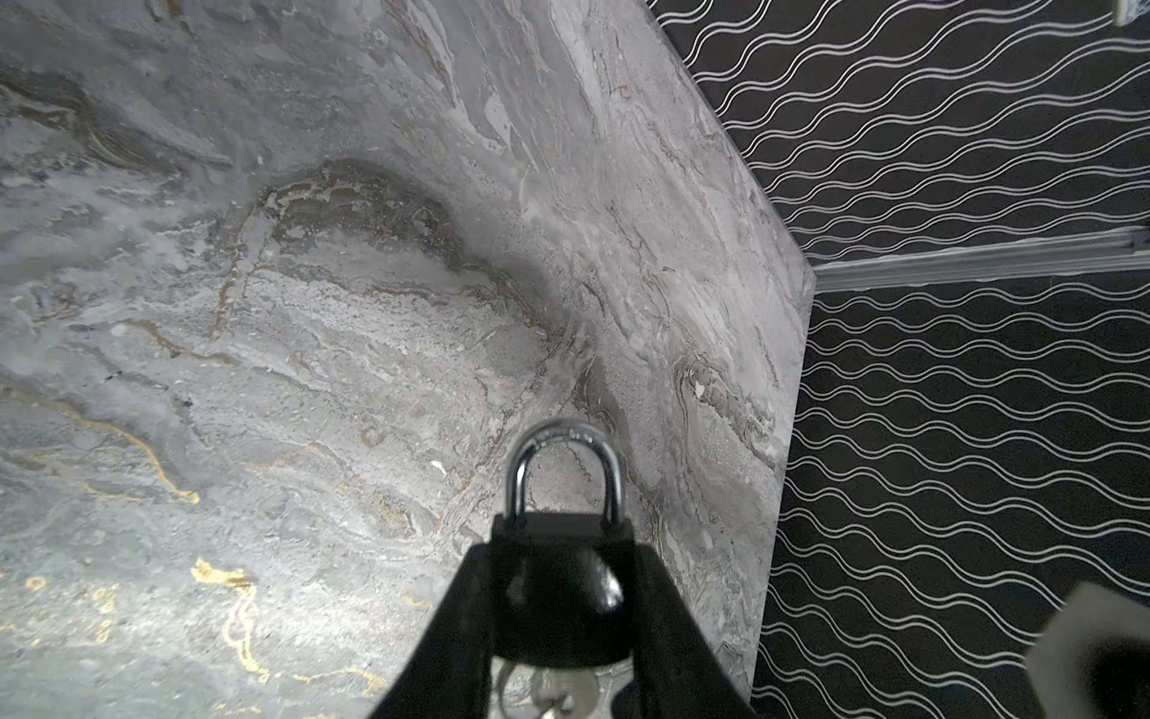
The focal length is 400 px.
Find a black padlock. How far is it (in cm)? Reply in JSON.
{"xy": [560, 558], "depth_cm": 8.2}
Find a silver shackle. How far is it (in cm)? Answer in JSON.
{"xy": [557, 430], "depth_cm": 8.7}
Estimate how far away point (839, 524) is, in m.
0.618
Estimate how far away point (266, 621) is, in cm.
21.8
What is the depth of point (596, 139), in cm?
37.9
